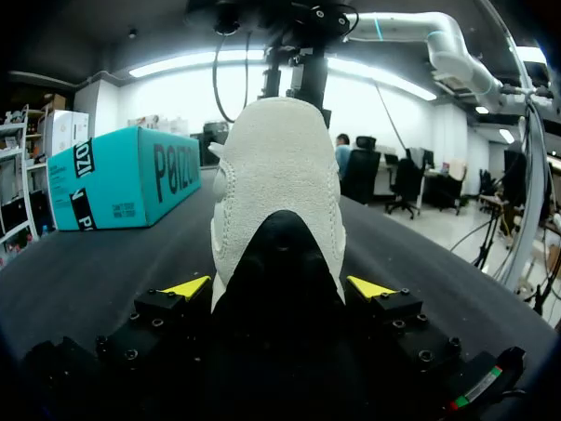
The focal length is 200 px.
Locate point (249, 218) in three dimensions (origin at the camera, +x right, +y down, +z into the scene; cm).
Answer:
(-1.3, 0.4, 8.3)

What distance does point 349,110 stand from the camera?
307.5 cm

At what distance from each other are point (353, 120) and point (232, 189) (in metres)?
3.73

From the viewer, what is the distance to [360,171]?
80.45 inches

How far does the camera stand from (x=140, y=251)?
7.33 inches

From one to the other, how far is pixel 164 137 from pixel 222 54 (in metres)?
2.94

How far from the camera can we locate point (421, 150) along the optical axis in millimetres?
2149

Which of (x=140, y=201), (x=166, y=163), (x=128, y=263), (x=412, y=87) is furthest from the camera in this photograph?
(x=412, y=87)

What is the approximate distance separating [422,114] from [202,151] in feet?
15.29

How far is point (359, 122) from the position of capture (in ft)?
10.39

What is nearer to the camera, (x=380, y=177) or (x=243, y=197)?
(x=243, y=197)

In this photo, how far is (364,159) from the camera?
1.97m

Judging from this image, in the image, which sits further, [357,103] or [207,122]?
[357,103]

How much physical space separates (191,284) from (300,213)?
65 mm

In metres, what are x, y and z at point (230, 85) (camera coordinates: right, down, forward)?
(-0.809, -2.031, 2.636)

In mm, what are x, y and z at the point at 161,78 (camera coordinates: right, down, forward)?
(-2080, -2318, 2384)

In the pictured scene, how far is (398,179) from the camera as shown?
8.482 feet

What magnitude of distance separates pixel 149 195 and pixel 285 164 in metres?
0.27

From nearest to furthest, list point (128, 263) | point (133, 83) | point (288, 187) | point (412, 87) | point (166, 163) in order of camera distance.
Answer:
point (288, 187) → point (128, 263) → point (166, 163) → point (133, 83) → point (412, 87)

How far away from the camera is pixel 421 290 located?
12.1cm

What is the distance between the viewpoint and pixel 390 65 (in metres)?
2.40

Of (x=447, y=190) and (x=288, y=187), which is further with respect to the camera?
(x=447, y=190)

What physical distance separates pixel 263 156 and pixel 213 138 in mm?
2735
